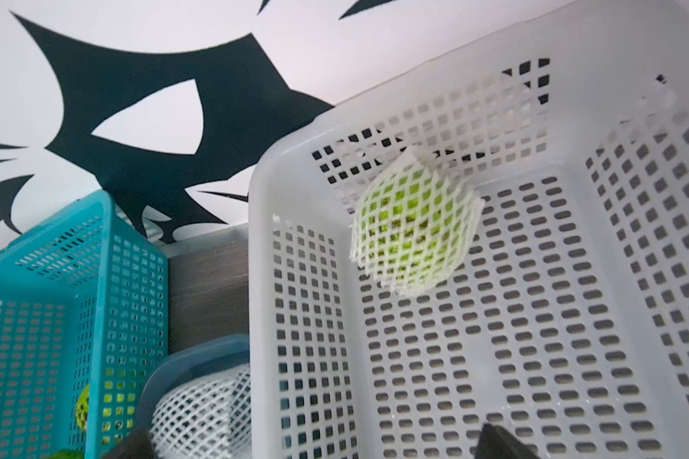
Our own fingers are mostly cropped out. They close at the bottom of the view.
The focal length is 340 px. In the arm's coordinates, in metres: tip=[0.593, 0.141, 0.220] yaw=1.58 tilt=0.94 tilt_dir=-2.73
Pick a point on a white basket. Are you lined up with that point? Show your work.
White basket: at (618, 330)
Where the gripper would land, going straight down: (445, 412)
Error right in the image ≈ 0.113 m
Error up in the image ≈ 0.049 m
Image right, in the arm's axes = (cos(yaw), sin(yaw)) = (cos(1.58), sin(1.58)) = (-0.009, 1.000)
Image up, in the arm's axes = (-sin(yaw), cos(yaw)) = (-1.000, -0.009)
Move = error right × image right + error up × image up = 0.113 × (-0.009, 1.000) + 0.049 × (-1.000, -0.009) = (-0.050, 0.113) m
Goal = tip + move = (0.593, 0.141) + (-0.050, 0.113) = (0.543, 0.254) m
Distance to move = √((-0.050)² + 0.113²) = 0.124 m
Lined up (within 0.02 m)? 0.124 ≥ 0.02, so no
